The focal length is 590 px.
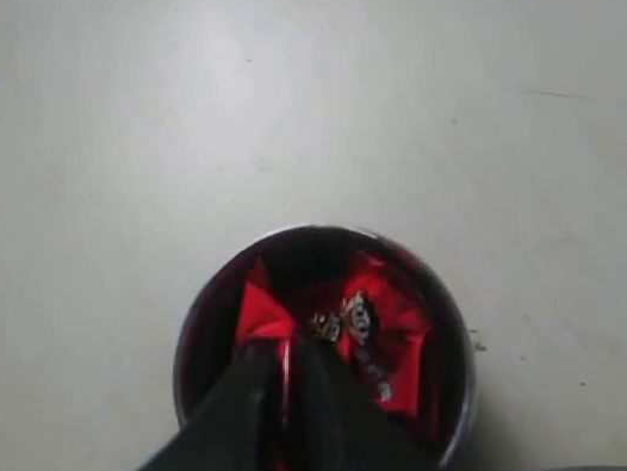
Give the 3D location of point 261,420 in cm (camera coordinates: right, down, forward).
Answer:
(-0.8, 2.8, 9.1)

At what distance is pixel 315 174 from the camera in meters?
0.228

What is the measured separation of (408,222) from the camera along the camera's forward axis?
0.216m

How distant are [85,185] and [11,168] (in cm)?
3.7

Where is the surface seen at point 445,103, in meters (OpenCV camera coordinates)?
(0.051, -0.051, 0.228)

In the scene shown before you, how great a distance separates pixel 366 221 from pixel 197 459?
152 millimetres

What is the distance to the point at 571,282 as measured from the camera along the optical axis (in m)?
0.202

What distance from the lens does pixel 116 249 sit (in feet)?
0.759

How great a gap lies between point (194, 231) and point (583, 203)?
0.464ft

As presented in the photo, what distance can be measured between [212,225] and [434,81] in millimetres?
103

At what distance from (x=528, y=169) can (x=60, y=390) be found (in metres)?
0.190

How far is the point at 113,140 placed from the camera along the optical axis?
24.7cm

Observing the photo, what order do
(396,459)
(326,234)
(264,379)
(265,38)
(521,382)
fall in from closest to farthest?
1. (396,459)
2. (264,379)
3. (326,234)
4. (521,382)
5. (265,38)

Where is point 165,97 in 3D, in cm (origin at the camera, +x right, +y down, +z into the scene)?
(-6.4, -5.9, 24.9)

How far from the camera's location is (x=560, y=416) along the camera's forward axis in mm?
190

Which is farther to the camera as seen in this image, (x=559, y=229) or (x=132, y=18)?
(x=132, y=18)

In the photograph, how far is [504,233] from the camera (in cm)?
21.0

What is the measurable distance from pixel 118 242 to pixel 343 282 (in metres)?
0.123

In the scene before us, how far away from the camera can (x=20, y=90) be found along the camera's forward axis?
0.862 feet

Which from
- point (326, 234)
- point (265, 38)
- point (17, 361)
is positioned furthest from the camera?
point (265, 38)

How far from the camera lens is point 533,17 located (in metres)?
0.233

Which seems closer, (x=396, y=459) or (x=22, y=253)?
(x=396, y=459)
